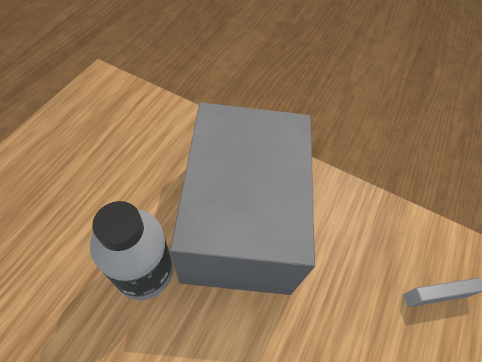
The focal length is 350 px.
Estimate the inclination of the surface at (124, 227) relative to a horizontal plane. ~0°
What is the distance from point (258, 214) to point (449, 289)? ~7.4 inches
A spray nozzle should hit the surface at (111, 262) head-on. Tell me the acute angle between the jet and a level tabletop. ~31°
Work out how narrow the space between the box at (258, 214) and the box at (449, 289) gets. ~4.1 inches
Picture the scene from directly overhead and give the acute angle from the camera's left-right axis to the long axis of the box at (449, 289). ~9°
